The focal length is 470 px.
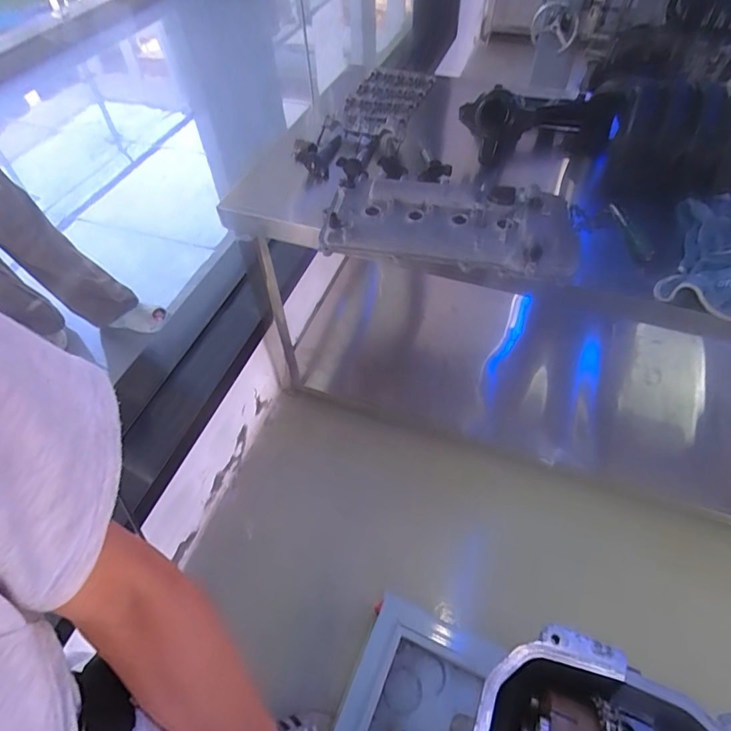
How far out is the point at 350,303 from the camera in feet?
5.305

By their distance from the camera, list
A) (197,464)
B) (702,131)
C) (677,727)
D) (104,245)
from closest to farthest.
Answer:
(677,727)
(702,131)
(197,464)
(104,245)

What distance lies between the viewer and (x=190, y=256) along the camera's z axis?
2050 millimetres

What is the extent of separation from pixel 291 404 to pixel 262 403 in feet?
0.547

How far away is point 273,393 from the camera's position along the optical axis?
1.516 m

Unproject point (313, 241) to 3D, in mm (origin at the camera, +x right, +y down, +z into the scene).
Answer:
(-105, -248, 935)

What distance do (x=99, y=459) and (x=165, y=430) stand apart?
1053 millimetres

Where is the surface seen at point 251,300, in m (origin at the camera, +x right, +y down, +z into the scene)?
(-0.303, -0.173, 1.241)

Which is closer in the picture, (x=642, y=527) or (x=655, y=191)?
(x=655, y=191)

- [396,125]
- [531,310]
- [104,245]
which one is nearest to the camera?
[396,125]

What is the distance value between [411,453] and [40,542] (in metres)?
1.329

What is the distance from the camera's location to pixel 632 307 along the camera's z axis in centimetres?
84.0

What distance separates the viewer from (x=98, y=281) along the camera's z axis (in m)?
1.664

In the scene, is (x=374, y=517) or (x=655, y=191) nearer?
(x=655, y=191)

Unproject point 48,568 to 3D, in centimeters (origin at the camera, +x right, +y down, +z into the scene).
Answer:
(-17.4, 11.1, 25.5)

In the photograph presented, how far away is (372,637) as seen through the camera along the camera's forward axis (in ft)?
3.429

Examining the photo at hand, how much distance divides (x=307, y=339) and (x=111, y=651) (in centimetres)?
131.4

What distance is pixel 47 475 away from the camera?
10.16 inches

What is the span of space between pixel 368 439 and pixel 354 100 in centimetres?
101.8

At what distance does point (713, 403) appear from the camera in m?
1.540

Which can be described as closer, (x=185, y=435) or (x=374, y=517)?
(x=185, y=435)

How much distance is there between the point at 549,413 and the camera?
1.677 meters

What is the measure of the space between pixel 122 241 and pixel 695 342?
2311 mm
